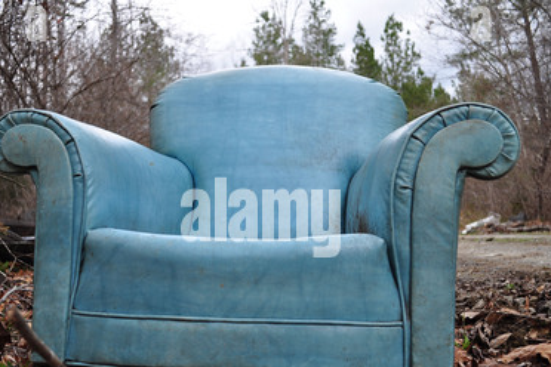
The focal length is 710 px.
The distance from the camera to the armchair backrest at column 273, row 136 is 173.8 cm.
